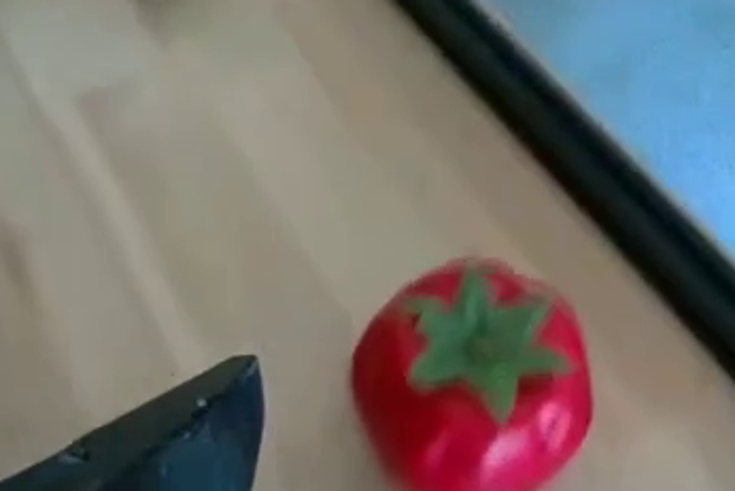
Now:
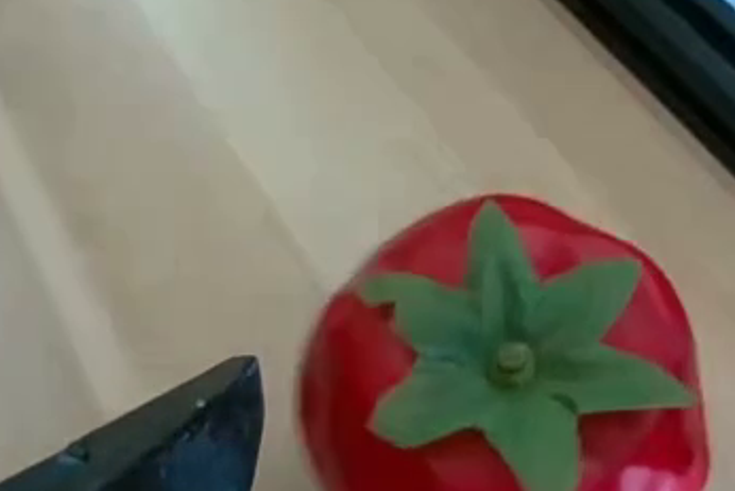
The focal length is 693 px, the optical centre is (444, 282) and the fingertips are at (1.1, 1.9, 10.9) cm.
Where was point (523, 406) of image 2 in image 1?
[488, 369]
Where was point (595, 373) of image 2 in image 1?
[527, 354]
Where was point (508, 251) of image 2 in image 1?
[482, 289]
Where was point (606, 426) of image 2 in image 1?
[533, 381]
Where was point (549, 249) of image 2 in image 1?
[503, 288]
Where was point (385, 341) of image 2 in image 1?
[413, 334]
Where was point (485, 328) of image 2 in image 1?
[467, 329]
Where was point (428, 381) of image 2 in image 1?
[435, 356]
